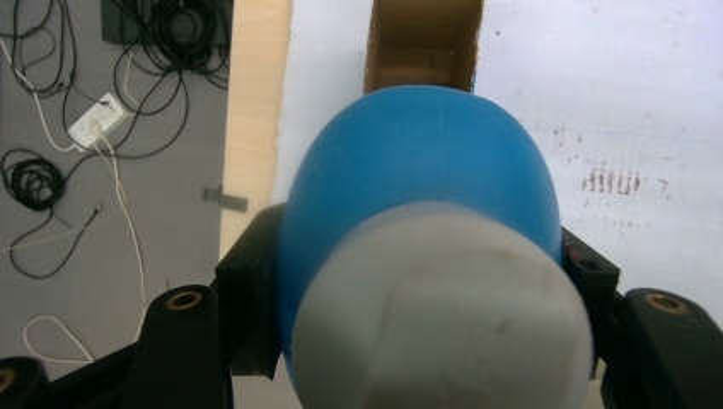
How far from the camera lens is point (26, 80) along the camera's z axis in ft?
4.452

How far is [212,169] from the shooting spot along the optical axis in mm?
1327

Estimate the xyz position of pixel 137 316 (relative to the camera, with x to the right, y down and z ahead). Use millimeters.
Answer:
(-872, 431, 1427)

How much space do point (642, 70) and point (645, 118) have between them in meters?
0.060

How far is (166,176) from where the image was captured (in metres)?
1.345

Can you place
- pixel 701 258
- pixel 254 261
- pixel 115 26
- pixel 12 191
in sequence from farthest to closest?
pixel 12 191
pixel 115 26
pixel 701 258
pixel 254 261

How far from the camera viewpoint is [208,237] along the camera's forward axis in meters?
1.358

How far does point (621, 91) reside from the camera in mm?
471

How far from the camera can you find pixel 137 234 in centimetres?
138.4

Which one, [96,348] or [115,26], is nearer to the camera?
[115,26]

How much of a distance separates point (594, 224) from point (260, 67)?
0.511 metres

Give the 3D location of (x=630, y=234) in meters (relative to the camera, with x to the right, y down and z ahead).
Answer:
(0.357, 0.039, 0.488)

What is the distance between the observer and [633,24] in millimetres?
462

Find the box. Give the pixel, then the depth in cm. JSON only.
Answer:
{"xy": [425, 51], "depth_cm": 49.2}

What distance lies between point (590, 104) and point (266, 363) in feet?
1.755

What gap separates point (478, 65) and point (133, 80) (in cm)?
130.1

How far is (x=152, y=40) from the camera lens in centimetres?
129.2

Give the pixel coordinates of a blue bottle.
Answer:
[418, 179]

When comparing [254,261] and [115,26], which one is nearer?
[254,261]
